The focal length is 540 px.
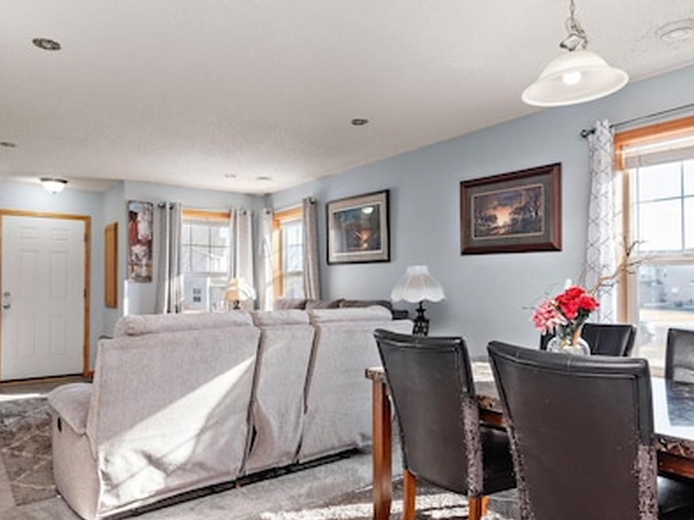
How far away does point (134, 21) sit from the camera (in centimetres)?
261

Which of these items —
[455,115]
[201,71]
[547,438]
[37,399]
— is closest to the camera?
[547,438]

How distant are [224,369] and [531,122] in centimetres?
290

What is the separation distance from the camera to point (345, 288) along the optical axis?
5908 millimetres

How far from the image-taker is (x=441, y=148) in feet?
15.9

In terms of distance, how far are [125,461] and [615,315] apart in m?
3.02

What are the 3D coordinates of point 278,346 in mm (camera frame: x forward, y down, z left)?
(3034, 498, 392)

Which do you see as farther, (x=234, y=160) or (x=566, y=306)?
(x=234, y=160)

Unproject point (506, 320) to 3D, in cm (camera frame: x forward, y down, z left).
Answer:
(419, 48, -124)

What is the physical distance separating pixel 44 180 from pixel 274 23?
4545mm

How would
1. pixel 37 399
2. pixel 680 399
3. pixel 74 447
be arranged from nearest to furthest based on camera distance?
pixel 680 399 → pixel 74 447 → pixel 37 399

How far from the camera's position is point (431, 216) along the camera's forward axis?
16.2ft

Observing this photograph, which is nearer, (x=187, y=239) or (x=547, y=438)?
(x=547, y=438)

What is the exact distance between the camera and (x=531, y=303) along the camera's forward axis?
4.03 m

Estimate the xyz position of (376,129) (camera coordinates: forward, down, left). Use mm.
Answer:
(4450, -1067, -240)

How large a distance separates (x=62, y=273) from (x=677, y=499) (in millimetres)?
6897

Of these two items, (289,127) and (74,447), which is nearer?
(74,447)

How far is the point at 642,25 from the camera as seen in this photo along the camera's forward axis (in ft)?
8.92

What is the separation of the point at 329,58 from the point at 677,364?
2.34 metres

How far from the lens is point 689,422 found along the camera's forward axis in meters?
1.61

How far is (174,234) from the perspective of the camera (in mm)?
6417

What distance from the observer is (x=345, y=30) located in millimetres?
2736

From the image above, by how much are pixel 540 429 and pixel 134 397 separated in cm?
184
